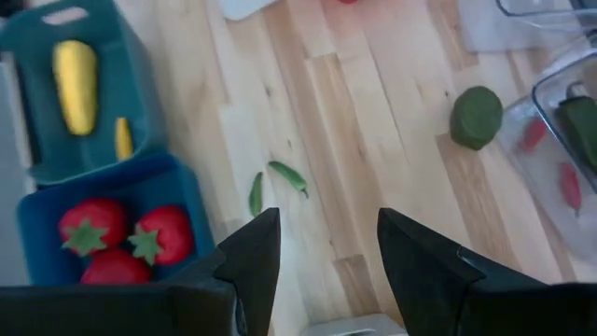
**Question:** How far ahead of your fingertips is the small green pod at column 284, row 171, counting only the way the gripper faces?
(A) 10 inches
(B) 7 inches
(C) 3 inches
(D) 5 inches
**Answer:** (A)

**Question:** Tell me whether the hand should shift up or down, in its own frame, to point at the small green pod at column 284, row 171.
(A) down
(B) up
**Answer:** (A)

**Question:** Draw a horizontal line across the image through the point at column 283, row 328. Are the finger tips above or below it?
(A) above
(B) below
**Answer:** (A)

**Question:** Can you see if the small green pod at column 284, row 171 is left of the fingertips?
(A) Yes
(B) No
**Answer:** (A)

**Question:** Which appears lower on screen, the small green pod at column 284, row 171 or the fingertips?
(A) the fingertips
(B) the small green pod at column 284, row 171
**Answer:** (A)

